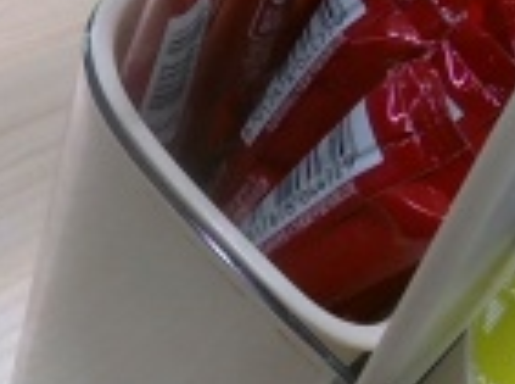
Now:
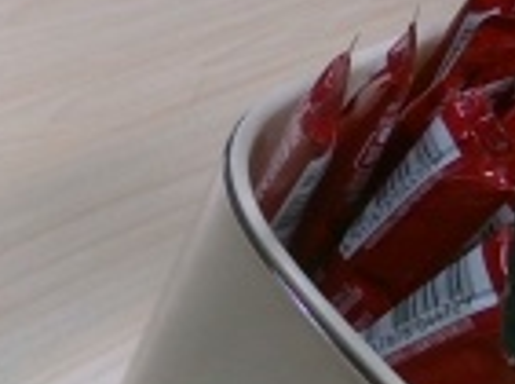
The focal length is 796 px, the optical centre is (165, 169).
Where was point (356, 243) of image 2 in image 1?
[257, 126]
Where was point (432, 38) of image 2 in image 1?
out of view
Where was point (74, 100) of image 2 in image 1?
[4, 10]
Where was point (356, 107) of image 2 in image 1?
out of view
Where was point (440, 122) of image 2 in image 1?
out of view
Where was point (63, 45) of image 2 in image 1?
out of view
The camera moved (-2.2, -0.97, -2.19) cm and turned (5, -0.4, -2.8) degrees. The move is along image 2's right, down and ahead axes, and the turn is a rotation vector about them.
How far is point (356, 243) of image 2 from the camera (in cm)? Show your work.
Same point in image 1: (257, 126)
Lens distortion: small
Without the rotation = (257, 126) rotated by (-5, 0.4, 2.8) degrees = (263, 200)
Shift in x = 263 − 356 = -93 px
Pixels from centre = 263 − 165 = 98 px
Depth = (focal length × move right − pixels from centre × move ahead) / shift = (796 × (-2.2) − 98 × (-2.19)) / (-93) = (-1751.2 − (-214.62)) / (-93) = -1536.58 / (-93) = 16.5 cm
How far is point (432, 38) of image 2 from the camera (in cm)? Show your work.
Same point in image 1: out of view, so can't triangulate
Depth ≈ 20.3 cm
